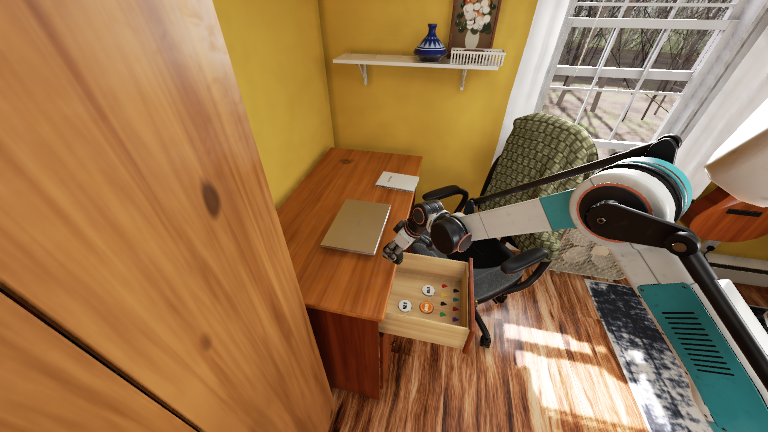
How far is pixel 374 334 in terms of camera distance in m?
0.976

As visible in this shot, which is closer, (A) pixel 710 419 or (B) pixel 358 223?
(A) pixel 710 419

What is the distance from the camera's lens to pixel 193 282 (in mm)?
386

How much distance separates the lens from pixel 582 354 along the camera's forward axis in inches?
60.79

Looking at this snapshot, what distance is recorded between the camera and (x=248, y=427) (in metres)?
0.574

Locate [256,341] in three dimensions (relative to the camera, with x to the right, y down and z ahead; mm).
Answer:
(-258, 254, 560)

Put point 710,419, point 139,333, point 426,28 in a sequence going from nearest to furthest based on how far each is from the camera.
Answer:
point 139,333
point 710,419
point 426,28

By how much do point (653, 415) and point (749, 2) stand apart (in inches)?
74.98

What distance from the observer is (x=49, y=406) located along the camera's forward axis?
24.8cm

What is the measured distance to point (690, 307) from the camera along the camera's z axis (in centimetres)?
33.5

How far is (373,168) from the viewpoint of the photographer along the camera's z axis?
164.1cm

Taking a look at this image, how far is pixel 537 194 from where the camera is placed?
1.264 meters

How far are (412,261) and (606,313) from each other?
144.6 centimetres

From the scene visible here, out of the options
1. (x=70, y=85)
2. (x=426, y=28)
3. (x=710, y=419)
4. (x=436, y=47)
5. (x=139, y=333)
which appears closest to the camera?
(x=70, y=85)

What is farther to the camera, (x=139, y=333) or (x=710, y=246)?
(x=710, y=246)

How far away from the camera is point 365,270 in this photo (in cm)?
103.4

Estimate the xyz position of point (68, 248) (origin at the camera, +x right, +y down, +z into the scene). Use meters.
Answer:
(-0.280, 0.029, 0.246)

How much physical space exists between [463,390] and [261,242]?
4.470 feet

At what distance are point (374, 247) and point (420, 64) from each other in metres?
0.944

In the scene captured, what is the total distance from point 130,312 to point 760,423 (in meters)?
0.718

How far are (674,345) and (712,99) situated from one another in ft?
5.724

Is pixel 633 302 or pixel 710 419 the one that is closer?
pixel 710 419

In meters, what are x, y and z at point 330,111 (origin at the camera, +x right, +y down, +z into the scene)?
(-0.354, -0.691, 1.833)
